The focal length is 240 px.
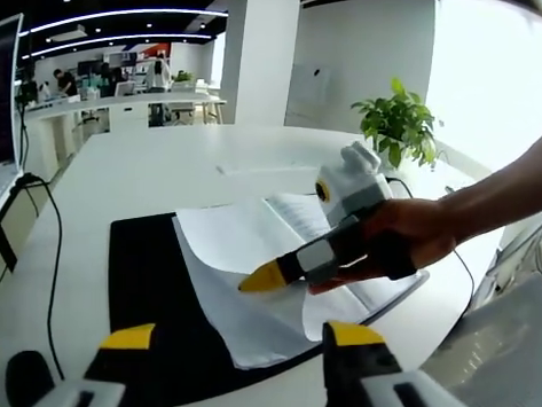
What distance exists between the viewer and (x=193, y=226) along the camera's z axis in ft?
1.268

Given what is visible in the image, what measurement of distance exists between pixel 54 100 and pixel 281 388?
5.460 metres

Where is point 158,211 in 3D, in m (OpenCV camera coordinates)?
(-0.205, 0.013, 0.409)

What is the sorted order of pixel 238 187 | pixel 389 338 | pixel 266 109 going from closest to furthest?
pixel 389 338, pixel 238 187, pixel 266 109

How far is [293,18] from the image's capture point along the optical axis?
8.128ft

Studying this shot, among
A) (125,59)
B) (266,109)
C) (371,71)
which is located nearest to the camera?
(371,71)

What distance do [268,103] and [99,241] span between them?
305.2 cm

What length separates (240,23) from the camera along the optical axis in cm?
236.7

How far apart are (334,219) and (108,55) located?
17.737 feet

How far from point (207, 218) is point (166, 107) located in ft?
13.961

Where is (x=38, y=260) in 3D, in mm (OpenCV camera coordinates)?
(-355, 85, 234)

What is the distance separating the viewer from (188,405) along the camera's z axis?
15.0 centimetres

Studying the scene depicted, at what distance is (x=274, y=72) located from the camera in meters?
2.813

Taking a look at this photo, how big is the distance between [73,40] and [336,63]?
6272 mm

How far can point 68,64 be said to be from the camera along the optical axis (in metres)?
3.827

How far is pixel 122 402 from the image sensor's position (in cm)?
4.2

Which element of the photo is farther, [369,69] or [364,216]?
[369,69]

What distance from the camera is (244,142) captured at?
2.907 ft

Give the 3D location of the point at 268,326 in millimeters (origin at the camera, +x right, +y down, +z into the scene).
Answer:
(0, 136, 245)

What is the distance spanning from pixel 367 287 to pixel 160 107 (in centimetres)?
450.0

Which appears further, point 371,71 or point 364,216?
point 371,71

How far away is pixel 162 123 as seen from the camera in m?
3.964

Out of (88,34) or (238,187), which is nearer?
(238,187)
